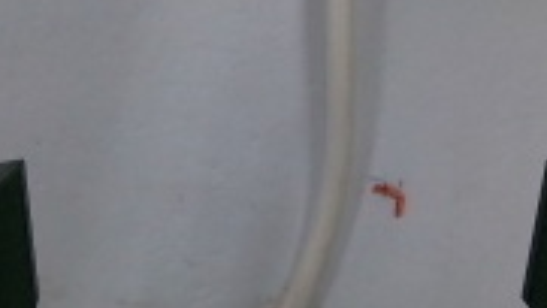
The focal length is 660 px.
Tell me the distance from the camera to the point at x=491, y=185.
183 millimeters
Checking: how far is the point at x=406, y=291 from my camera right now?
183 millimeters
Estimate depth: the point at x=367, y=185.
180 millimeters
